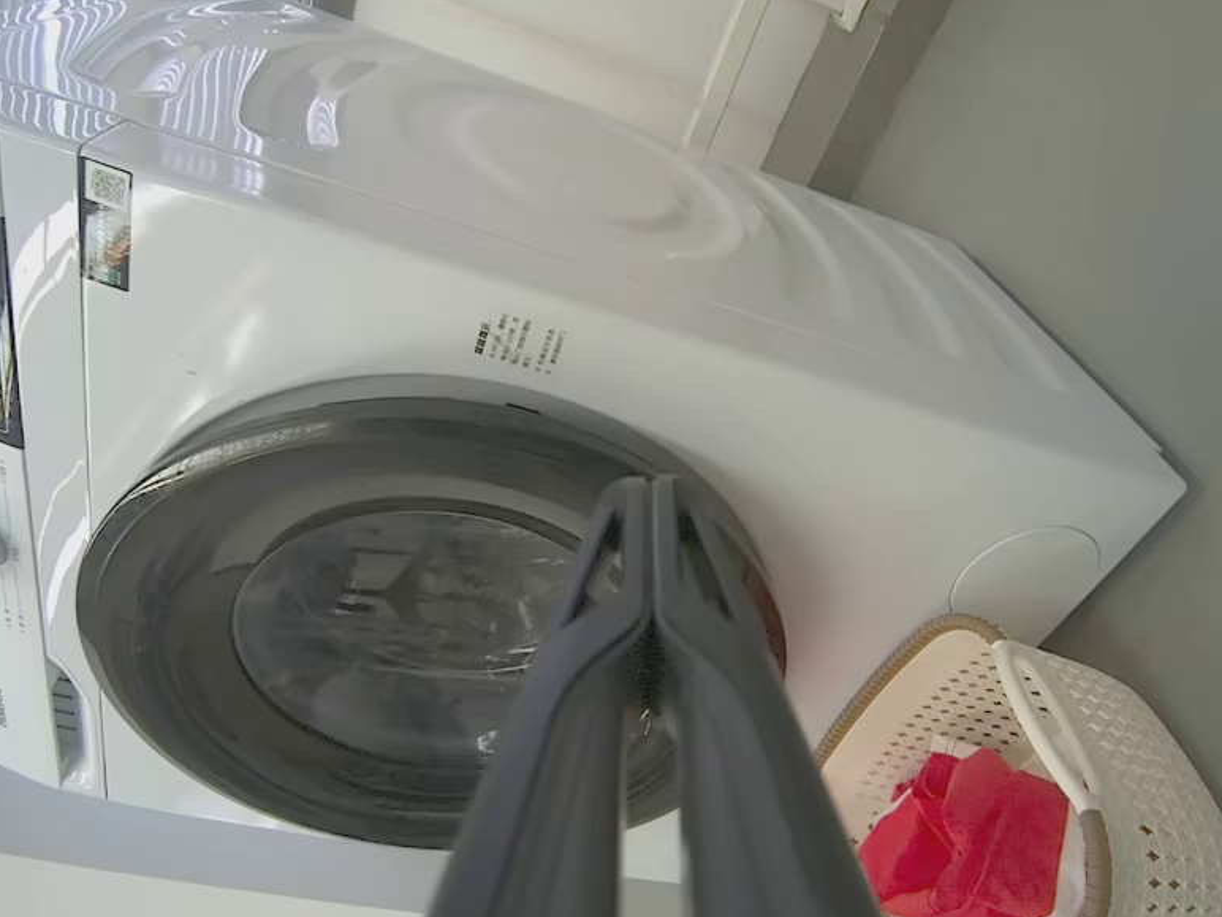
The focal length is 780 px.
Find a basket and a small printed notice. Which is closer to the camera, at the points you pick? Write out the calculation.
Basket: pixel (975, 688), depth ≈ 57.3 cm
Small printed notice: pixel (518, 342), depth ≈ 43.6 cm
Depths: 43.6 < 57.3
Closer to the camera: small printed notice
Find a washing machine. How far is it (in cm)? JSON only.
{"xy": [314, 300], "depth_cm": 41.9}
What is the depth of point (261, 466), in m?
0.42
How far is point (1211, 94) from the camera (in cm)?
61.3
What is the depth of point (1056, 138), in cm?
79.3
